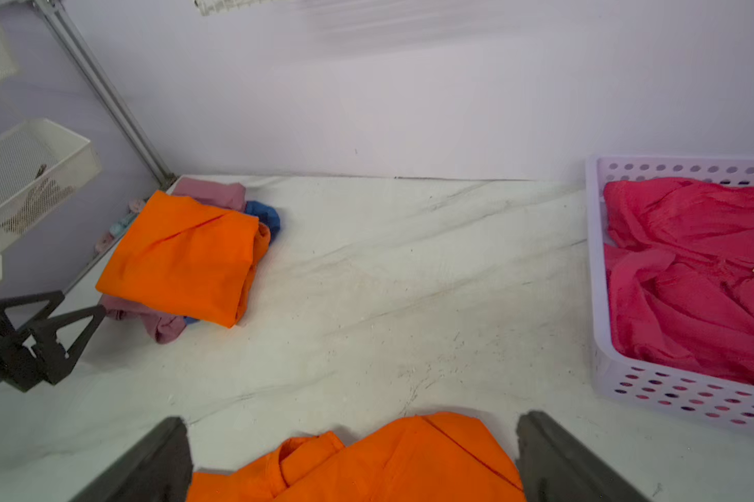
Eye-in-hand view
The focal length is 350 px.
**Question:** Along the line the hand is pointing, how far ahead of the fingertips does the lilac basket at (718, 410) lie in cm? Tell me briefly.
**Answer:** Approx. 11.6 cm.

**Question:** Relative to my fingertips, how far to the side is the lilac basket in cm? Tell me briefly.
**Answer:** For the lilac basket: 27.3 cm right.

